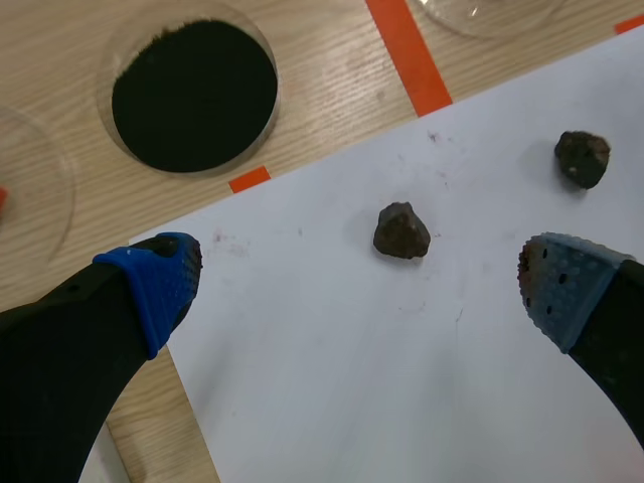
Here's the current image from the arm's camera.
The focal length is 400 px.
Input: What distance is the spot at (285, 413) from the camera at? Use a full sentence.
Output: The distance between the lens and the spot at (285, 413) is 18.8 centimeters.
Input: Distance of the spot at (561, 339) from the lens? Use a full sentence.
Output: The spot at (561, 339) lies at roughly 9.6 centimeters from the camera.
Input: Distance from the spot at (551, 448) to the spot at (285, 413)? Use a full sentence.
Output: The straight-line distance between the spot at (285, 413) and the spot at (551, 448) is 13.0 centimeters.
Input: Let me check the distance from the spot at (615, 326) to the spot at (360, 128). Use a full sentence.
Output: The spot at (615, 326) and the spot at (360, 128) sit about 14.9 centimeters from each other.
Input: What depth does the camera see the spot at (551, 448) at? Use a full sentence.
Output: The depth of the spot at (551, 448) is 18.9 centimeters.
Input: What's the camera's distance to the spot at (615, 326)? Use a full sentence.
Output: From the viewpoint of this photo, the spot at (615, 326) is 8.1 centimeters away.
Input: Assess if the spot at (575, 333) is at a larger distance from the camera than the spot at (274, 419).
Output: No
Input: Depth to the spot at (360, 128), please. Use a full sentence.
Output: The distance between the camera and the spot at (360, 128) comes out to 20.1 centimeters.
